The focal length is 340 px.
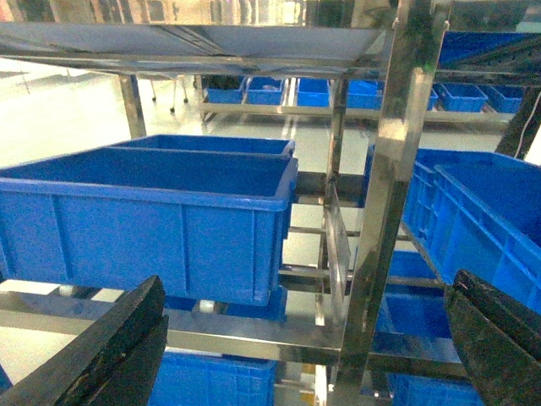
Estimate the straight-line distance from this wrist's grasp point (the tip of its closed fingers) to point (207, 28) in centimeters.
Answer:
28.8

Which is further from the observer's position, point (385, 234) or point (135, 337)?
point (385, 234)

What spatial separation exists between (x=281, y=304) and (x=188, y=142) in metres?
0.594

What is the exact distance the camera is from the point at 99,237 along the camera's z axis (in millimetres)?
502

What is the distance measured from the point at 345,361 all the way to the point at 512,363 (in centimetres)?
41.5

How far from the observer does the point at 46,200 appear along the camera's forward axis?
48.8 centimetres

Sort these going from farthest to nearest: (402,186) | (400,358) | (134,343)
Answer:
1. (400,358)
2. (402,186)
3. (134,343)

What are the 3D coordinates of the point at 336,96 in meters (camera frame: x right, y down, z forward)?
(0.170, -0.344, 1.013)

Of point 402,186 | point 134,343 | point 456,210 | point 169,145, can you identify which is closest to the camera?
point 134,343

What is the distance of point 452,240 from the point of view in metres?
0.559

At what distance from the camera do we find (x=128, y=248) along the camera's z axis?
0.502m

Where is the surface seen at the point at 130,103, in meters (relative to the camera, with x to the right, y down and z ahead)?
(-0.468, -0.341, 1.070)

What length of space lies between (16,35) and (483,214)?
2.078 feet

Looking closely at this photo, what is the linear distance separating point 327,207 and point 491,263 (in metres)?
0.570

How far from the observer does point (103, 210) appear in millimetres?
483

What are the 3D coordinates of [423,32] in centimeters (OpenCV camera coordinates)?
(10.8, -13.6, 25.7)

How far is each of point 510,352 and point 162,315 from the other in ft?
0.286

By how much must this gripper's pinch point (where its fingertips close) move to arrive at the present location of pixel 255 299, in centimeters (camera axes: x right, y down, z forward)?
(-4.4, 10.6, 40.4)

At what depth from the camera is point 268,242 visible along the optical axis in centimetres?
47.2

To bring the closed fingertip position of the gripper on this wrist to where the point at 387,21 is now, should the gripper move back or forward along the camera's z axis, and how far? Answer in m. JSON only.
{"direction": "forward", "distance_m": 0.162}

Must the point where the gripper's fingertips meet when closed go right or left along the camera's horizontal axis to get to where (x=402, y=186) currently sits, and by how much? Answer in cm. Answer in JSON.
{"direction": "right", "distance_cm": 10.8}

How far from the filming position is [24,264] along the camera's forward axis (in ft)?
1.775

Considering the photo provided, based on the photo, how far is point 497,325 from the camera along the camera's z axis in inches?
3.15

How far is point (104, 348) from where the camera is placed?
0.071 metres

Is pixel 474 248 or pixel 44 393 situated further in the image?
pixel 474 248

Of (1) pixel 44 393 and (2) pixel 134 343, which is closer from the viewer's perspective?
(1) pixel 44 393

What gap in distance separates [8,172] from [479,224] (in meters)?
0.732
